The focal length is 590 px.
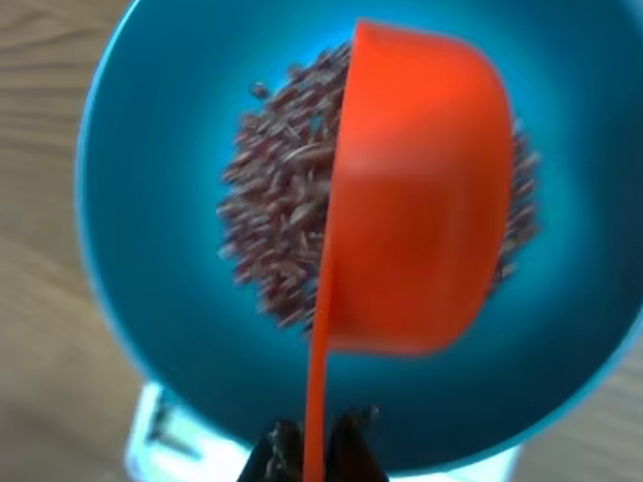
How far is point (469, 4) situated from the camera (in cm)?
18.9

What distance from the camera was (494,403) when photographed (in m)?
0.163

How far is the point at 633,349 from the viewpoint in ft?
0.746

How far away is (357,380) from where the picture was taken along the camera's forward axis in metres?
0.196

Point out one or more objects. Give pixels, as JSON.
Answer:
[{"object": "scoop", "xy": [413, 211]}]

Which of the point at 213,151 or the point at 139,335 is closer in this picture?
the point at 139,335

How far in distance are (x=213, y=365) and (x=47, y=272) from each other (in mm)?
156

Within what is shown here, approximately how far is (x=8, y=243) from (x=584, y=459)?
0.951 feet

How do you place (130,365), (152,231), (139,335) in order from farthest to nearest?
(130,365), (152,231), (139,335)

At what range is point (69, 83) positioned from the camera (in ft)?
0.982

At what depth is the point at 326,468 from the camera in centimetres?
7.7

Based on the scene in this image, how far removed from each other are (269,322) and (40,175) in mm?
170

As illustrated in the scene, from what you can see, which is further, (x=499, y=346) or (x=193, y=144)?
(x=193, y=144)

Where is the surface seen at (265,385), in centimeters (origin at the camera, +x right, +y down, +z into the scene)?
(-1.8, 4.6, 18.6)

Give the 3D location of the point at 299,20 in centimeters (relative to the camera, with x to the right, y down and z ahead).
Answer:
(-0.8, -7.8, 20.7)

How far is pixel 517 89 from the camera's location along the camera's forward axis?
201 millimetres

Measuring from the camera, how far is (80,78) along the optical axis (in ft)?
0.977

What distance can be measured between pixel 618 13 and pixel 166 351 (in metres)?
0.153
